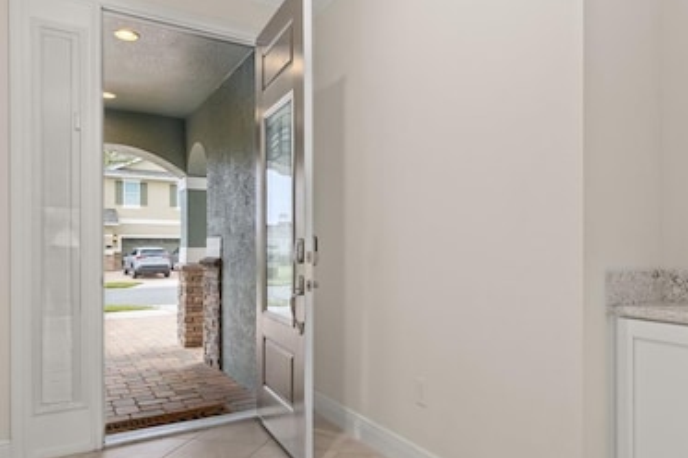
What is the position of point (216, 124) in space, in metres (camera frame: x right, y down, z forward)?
(-1.38, -1.16, 6.16)

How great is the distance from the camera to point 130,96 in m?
6.87

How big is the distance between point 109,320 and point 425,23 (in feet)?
25.8

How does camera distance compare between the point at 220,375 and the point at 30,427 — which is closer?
the point at 30,427

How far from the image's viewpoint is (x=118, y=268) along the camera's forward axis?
2071cm

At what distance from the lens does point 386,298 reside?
111 inches

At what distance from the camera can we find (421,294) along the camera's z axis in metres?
2.55

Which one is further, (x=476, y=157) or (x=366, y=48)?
(x=366, y=48)

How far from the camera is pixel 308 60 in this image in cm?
262

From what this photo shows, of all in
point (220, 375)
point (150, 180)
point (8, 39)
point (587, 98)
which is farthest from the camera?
point (150, 180)

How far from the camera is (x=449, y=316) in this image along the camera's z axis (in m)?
2.35

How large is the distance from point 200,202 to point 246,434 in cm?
521

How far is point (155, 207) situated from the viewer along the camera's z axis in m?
21.3

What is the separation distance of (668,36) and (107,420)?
388 centimetres

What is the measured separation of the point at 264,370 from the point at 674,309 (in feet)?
7.67

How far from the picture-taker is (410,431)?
102 inches

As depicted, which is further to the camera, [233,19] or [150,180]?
[150,180]

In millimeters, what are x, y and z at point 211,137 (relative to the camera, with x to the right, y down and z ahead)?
(-1488, -1047, 6379)

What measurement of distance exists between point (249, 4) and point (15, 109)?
150 centimetres

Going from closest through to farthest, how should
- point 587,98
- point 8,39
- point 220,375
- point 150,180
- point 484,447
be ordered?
point 587,98
point 484,447
point 8,39
point 220,375
point 150,180

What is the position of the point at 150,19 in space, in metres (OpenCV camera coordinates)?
(-1.11, -1.22, 3.29)

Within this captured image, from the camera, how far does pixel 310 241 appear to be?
2.63m

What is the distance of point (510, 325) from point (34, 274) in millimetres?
2401
